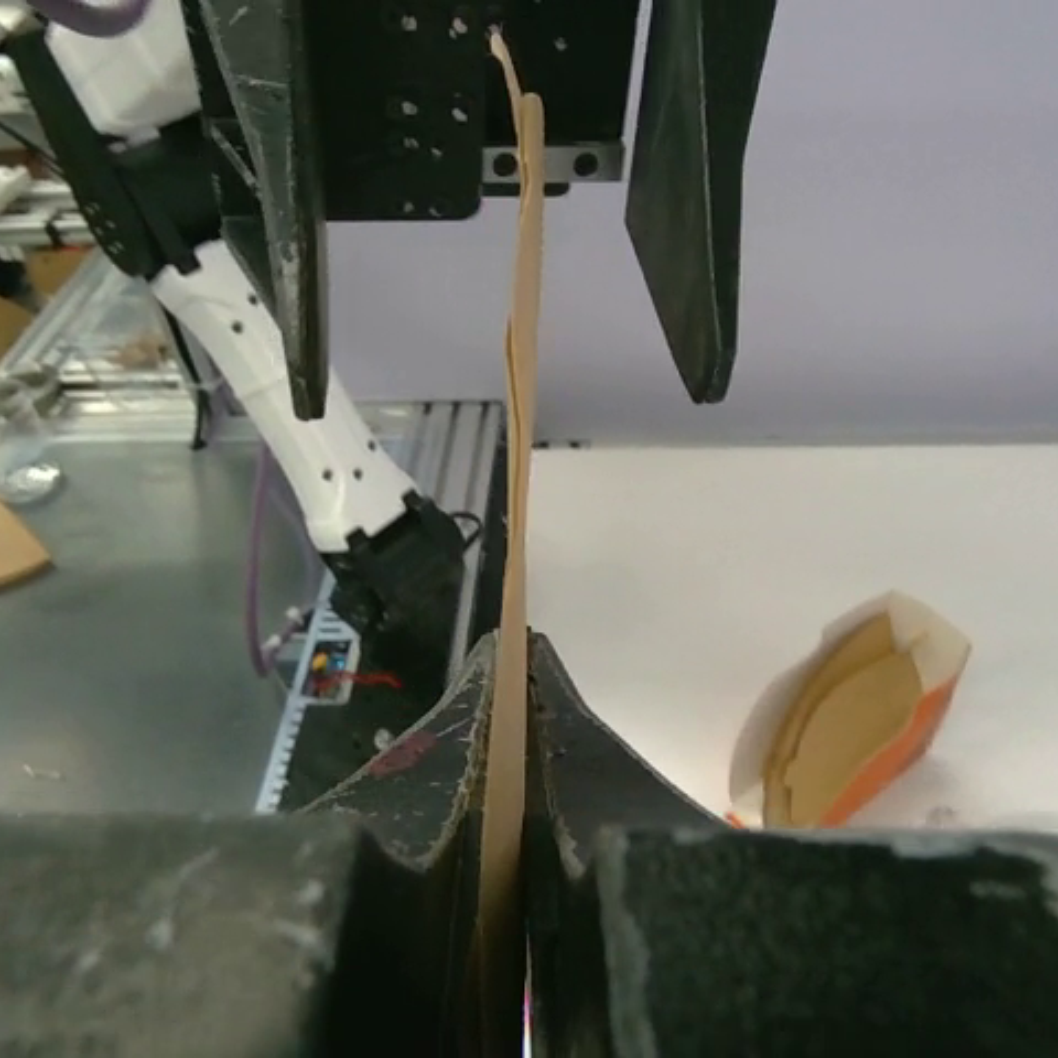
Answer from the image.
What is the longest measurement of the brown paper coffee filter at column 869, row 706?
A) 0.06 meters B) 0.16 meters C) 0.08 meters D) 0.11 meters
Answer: D
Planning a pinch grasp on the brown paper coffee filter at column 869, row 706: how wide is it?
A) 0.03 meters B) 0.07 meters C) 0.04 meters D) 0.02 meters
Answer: C
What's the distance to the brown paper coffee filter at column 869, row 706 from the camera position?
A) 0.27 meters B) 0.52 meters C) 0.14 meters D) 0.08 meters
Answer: B
